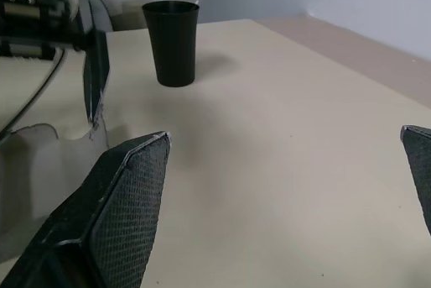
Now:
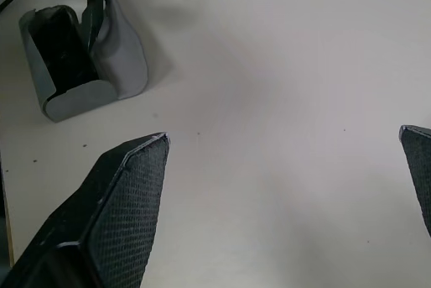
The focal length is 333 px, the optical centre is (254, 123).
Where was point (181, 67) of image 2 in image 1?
hidden
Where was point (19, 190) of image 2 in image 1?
out of view
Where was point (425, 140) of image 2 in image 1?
on the gripper
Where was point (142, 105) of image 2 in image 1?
hidden
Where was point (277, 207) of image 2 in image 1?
out of view
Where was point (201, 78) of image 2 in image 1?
[173, 208]
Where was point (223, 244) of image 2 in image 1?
out of view
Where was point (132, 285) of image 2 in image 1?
on the gripper
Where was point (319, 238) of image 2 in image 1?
out of view
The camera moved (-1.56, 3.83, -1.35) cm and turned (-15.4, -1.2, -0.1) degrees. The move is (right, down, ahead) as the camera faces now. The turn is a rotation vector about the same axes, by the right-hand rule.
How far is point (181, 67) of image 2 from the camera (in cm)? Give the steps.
Same point in image 1: hidden, so can't triangulate
Depth ≈ 33.8 cm
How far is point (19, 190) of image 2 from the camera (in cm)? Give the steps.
Same point in image 1: out of view, so can't triangulate
Depth ≈ 23.8 cm
